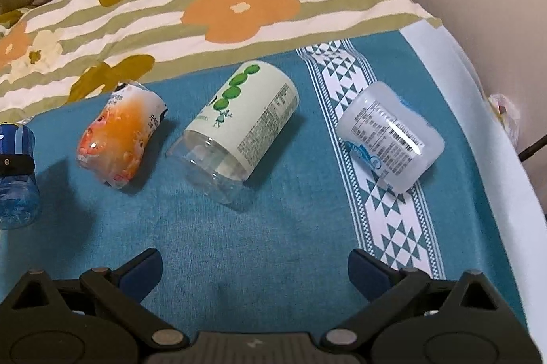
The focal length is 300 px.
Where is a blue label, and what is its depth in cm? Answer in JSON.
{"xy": [366, 155], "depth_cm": 21.4}
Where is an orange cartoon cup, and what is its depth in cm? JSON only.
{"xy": [122, 136], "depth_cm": 22.6}
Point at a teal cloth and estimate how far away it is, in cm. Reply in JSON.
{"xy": [249, 235], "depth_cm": 23.2}
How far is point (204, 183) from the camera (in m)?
0.25
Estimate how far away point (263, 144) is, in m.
0.22
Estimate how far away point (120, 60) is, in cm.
61.8
